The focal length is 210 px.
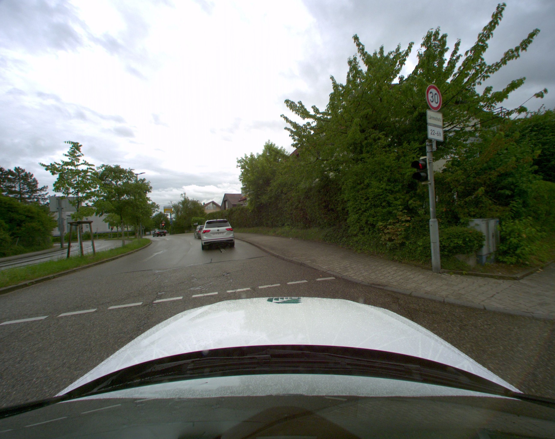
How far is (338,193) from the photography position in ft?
29.7

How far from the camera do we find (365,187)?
7171 millimetres

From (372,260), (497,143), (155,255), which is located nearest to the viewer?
(497,143)

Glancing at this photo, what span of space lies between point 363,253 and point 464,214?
2950 mm

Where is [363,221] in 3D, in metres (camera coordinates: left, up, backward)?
(-2.86, -0.12, -7.26)

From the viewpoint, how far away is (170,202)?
57.2 metres

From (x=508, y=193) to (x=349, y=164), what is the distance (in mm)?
4311

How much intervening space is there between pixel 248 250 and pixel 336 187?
200 inches

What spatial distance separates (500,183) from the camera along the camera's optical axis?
5928 mm

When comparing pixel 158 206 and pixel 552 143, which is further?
pixel 158 206

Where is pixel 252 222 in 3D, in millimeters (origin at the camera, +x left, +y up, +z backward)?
(3180, -482, -23074)

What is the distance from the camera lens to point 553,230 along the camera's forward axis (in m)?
9.95

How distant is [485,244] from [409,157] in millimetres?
2988

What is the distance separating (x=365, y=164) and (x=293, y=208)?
6.88 m

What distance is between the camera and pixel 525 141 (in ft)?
19.7

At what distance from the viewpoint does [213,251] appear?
10.4m

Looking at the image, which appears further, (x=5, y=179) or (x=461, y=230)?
(x=5, y=179)

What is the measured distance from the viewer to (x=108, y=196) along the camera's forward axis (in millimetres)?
13315

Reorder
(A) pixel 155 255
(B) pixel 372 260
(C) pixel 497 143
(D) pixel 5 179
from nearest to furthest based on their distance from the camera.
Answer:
(C) pixel 497 143, (B) pixel 372 260, (A) pixel 155 255, (D) pixel 5 179

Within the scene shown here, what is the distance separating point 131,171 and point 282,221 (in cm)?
1199

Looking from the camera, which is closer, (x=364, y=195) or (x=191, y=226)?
(x=364, y=195)

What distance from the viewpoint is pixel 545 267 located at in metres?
5.24

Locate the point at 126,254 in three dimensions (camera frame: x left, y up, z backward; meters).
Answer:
(9.01, -2.09, -12.08)
